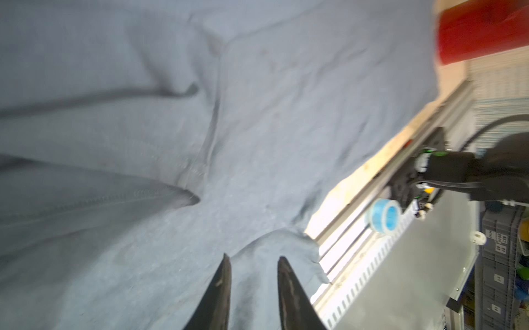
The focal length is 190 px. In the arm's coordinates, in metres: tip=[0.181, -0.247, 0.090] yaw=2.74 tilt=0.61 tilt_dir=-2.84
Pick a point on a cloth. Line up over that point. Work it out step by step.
Cloth: at (188, 118)
Where the gripper would land: (210, 214)
Gap right in the picture ≈ -0.017 m
Gap up in the picture ≈ 0.075 m
Picture right, in the arm's axes = (cos(yaw), sin(yaw)) = (cos(2.74), sin(2.74)) = (-0.920, 0.391)
Picture up, in the arm's axes = (-sin(yaw), cos(yaw)) = (-0.391, -0.920)
Move = gap right × picture right + gap up × picture up = -0.017 × (-0.920, 0.391) + 0.075 × (-0.391, -0.920) = (-0.014, -0.076) m
Goal = tip + move = (0.181, -0.247) + (-0.014, -0.076) = (0.167, -0.323) m
Length of the move = √((-0.014)² + (-0.076)²) = 0.077 m
Already lined up (within 0.02 m)? 0.077 ≥ 0.02, so no
